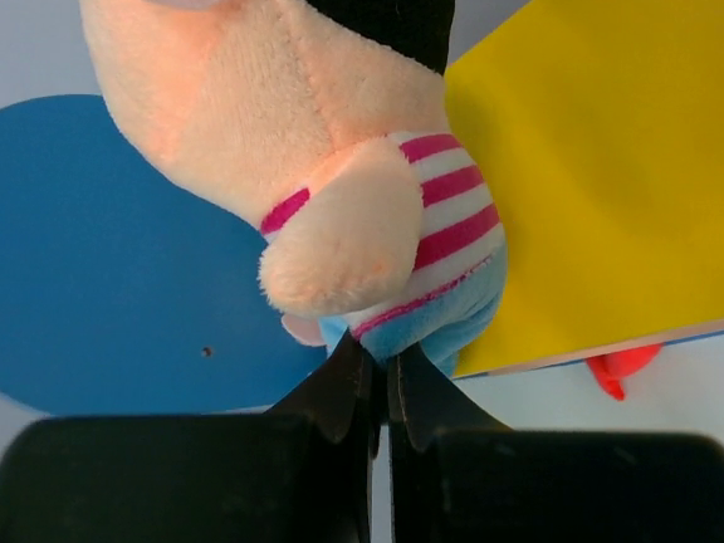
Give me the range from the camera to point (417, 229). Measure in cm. 11.0 cm
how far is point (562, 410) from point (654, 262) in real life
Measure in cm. 36.5 cm
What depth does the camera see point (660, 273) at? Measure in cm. 22.0 cm
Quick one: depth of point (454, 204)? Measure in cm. 12.0 cm
